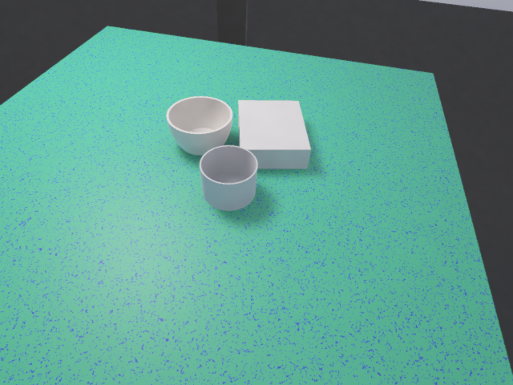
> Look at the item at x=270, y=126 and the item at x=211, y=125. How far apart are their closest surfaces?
1.3cm
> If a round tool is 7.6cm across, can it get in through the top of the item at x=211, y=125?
yes
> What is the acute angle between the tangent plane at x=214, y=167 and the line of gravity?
1 degree
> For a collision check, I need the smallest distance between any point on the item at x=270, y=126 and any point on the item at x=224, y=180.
1.2cm
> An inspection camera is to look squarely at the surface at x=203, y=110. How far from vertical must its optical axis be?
78 degrees
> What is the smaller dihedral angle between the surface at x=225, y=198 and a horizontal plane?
89 degrees
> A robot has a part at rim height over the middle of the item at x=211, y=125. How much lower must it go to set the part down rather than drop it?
6.1cm
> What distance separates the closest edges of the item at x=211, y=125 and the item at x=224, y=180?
4.0cm
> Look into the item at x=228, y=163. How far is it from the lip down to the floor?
6.0cm
